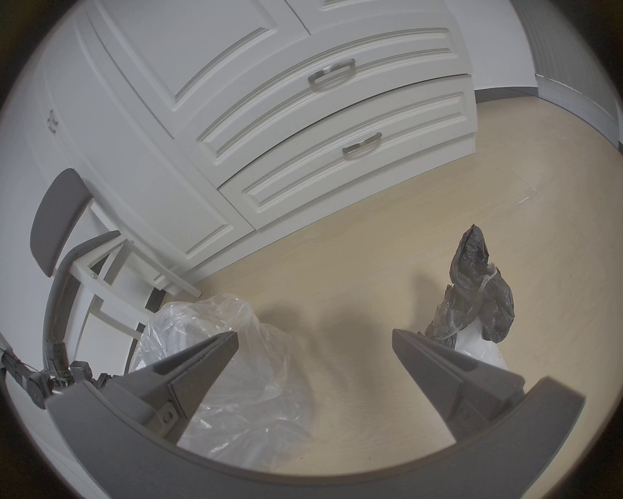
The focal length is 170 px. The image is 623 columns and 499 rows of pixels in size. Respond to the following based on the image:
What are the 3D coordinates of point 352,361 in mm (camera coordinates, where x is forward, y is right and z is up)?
(251, 70, -190)

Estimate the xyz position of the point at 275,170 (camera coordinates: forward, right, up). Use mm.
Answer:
(410, -94, 208)

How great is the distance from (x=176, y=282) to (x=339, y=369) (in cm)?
68.2

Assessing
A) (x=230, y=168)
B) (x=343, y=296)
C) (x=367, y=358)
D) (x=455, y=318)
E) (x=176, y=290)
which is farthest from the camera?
(x=176, y=290)

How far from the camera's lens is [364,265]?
14.24 inches

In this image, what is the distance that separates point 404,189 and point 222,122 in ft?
1.688

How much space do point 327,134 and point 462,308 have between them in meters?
0.420

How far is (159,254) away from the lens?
0.575 m

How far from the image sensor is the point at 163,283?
713mm

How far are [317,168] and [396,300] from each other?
0.361 m

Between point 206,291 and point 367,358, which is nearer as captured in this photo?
point 367,358

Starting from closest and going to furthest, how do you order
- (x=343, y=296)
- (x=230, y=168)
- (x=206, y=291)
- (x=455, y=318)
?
(x=455, y=318) < (x=343, y=296) < (x=230, y=168) < (x=206, y=291)

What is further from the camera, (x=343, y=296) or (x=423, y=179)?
(x=423, y=179)

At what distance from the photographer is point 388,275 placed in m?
0.318

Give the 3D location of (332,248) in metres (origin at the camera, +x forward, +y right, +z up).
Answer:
(0.444, 0.054, 0.005)

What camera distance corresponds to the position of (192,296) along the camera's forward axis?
0.685m

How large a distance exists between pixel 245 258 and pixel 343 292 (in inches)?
17.32

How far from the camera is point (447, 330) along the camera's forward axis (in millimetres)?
142

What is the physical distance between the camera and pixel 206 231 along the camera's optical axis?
1.724ft

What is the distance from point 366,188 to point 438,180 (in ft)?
0.719

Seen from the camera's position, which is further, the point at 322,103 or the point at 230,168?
the point at 230,168

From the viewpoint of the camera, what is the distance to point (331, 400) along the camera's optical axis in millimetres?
221

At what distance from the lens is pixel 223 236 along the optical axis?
1.804 ft
